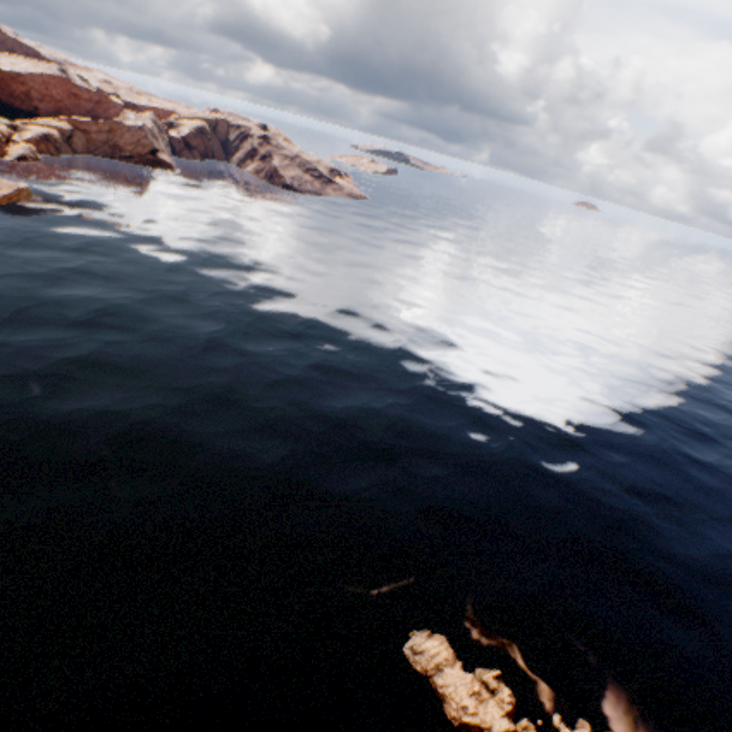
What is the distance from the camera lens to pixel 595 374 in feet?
228

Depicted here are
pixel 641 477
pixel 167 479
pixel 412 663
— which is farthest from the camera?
pixel 641 477

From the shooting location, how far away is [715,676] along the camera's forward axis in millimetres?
29340

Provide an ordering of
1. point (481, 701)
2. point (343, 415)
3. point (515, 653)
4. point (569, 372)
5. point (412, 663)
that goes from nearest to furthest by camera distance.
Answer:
point (481, 701)
point (412, 663)
point (515, 653)
point (343, 415)
point (569, 372)

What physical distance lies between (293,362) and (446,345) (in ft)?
72.0

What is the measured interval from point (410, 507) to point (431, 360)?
26153 millimetres

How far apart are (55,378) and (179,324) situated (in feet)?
48.7

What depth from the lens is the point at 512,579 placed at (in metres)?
31.8

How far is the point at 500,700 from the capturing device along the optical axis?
2343 centimetres

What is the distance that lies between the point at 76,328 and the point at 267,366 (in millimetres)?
16213

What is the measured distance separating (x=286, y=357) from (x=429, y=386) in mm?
13902

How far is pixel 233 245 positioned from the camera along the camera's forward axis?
261ft

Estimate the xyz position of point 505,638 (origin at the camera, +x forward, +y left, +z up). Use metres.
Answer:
(27.57, -7.09, -13.93)

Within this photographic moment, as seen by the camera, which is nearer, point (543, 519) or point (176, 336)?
point (543, 519)

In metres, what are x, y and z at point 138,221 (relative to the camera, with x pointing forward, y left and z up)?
(77.98, 32.29, 20.30)

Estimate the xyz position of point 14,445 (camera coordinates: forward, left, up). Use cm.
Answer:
(3032, 2040, -459)

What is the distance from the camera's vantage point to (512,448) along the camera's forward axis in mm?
46389

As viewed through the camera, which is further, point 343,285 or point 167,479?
point 343,285

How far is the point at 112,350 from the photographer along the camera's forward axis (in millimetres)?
43277

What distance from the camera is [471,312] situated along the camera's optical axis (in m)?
79.9

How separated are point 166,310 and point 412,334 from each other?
27612 millimetres

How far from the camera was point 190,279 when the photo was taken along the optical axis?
62.4 m
